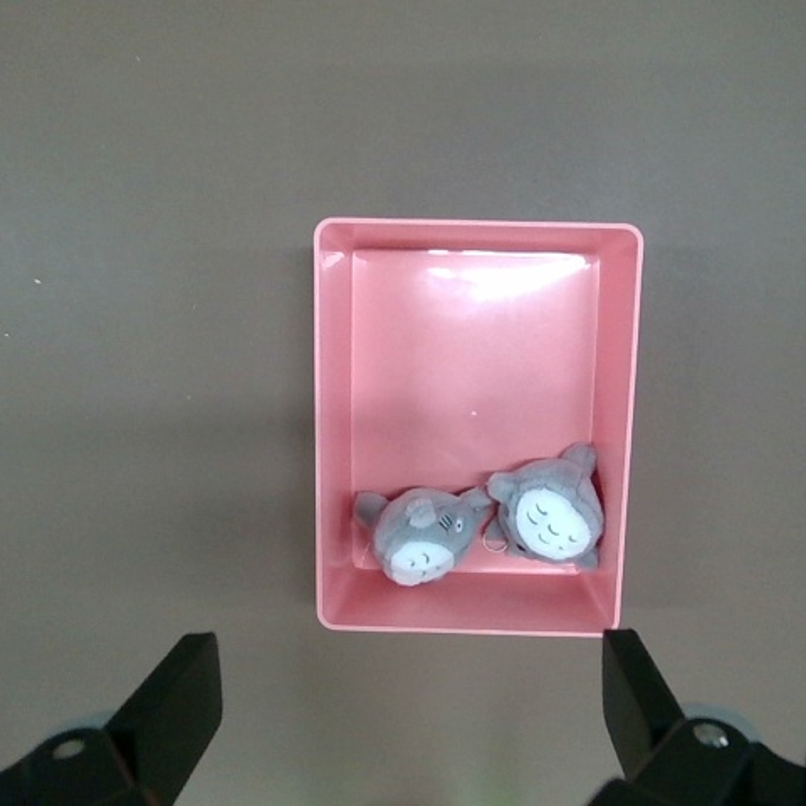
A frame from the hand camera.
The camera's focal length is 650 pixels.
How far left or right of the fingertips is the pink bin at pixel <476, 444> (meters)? Roughly 0.035 m to the right for the pink bin at pixel <476, 444>.
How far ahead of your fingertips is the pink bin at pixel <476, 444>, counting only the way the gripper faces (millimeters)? I'd say 432 mm.
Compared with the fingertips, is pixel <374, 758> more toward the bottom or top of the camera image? Pixel <374, 758> is closer to the bottom edge than the fingertips.
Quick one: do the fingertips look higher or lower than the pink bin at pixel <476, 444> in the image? The fingertips are lower in the image.
